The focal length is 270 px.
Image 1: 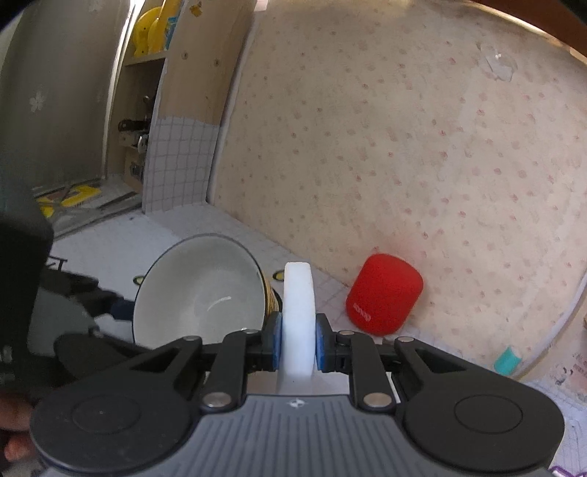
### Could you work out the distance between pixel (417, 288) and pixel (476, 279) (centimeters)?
roughly 8.8 centimetres

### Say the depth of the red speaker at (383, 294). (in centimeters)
Depth: 28.8 centimetres.

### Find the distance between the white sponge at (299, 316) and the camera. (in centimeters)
The camera is 13.0 centimetres from the white sponge at (299, 316).

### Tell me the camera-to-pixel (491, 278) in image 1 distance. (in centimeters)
The depth is 27.3 centimetres.

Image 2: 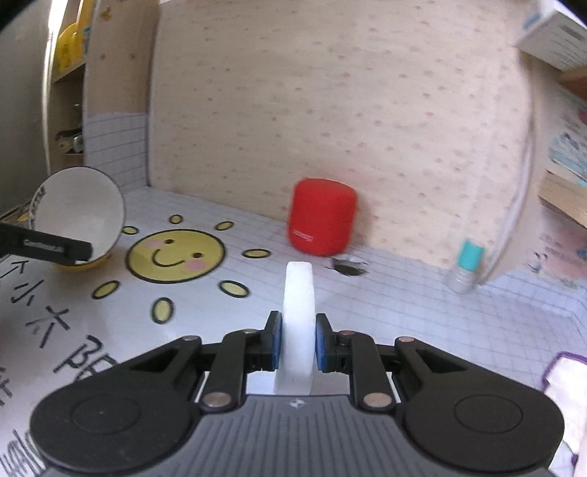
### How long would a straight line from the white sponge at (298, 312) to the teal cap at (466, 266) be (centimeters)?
I get 25.4 centimetres.

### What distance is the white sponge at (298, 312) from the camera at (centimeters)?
About 13.0 centimetres.

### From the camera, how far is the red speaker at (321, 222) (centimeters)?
It's roughly 30.7 centimetres from the lens.

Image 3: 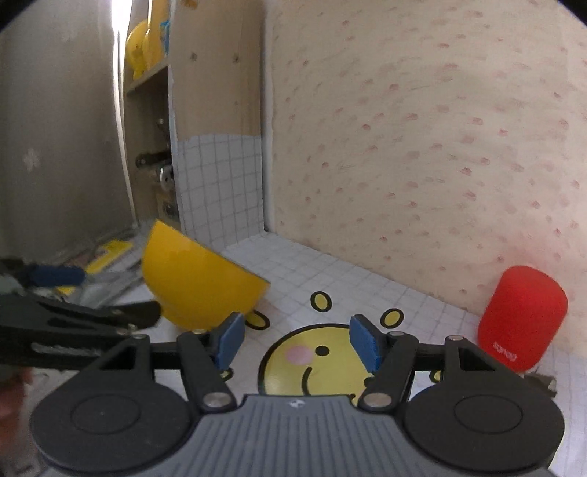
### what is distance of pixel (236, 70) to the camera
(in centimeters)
29.0 centimetres from the camera.

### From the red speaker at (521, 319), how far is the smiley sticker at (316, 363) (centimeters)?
17.8 centimetres

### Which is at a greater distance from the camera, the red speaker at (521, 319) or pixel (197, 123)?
Pixel (197, 123), it's more distant.

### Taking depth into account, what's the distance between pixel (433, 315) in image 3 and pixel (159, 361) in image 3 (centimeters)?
Around 26.8 centimetres.

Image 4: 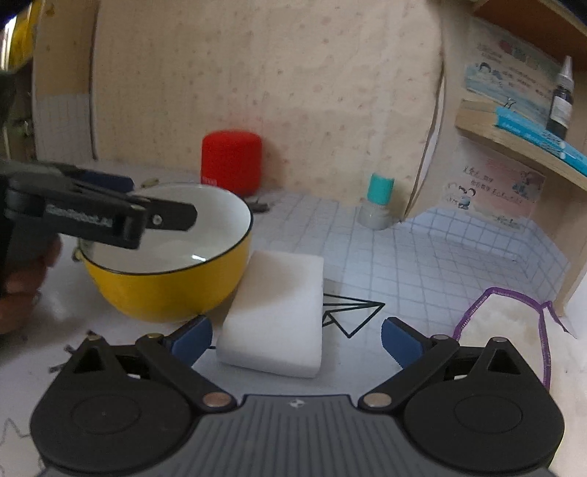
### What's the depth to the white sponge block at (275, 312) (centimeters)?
About 15.7 centimetres from the camera.

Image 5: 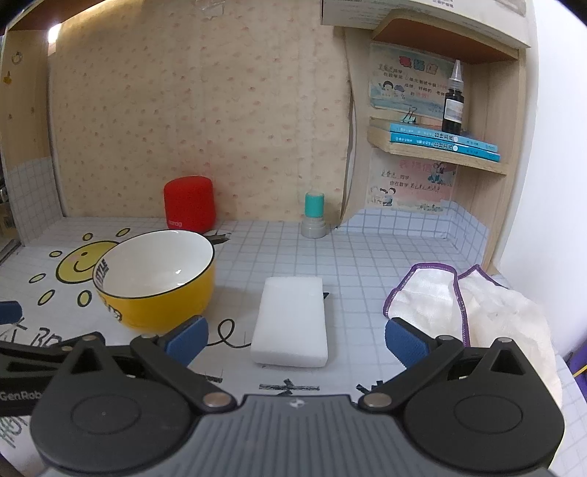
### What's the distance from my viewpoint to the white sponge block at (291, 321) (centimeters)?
Roughly 22.5 centimetres from the viewpoint.

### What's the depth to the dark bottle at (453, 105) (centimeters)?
Depth: 23.7 centimetres.

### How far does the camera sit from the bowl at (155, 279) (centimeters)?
The bowl at (155, 279) sits about 26.0 centimetres away.

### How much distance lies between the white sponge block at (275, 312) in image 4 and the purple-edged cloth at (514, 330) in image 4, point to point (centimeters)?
Around 20.8 centimetres.

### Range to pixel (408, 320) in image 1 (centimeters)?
Estimated at 35.3 centimetres.

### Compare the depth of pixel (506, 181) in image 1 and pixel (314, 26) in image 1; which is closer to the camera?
Pretty sure it's pixel (506, 181) in image 1.

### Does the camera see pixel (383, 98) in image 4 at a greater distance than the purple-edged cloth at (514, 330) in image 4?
yes

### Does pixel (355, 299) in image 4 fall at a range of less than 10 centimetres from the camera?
no

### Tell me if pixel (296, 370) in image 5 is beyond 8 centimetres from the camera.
yes

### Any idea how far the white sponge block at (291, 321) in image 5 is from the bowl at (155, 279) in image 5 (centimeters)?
Just about 15.2 centimetres.

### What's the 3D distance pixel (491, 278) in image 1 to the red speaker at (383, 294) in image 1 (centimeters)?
About 14.7 centimetres, straight-line.

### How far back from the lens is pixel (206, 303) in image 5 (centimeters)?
Estimated at 22.0 centimetres.

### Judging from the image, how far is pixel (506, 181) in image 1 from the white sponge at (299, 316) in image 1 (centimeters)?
They're about 28.4 centimetres apart.

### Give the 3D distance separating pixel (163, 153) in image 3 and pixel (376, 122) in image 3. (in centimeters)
34.6 centimetres or so.

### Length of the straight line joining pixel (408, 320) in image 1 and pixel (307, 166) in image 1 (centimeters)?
It's about 26.3 centimetres.

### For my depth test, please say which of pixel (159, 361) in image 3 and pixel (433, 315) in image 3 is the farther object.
Pixel (433, 315) in image 3 is the farther one.

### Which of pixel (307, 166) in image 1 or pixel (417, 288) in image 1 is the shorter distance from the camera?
Pixel (417, 288) in image 1, by the look of it.

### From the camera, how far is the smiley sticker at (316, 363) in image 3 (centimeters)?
Maybe 20.9 centimetres.

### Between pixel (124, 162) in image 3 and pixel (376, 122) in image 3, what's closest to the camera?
Pixel (376, 122) in image 3, I think.

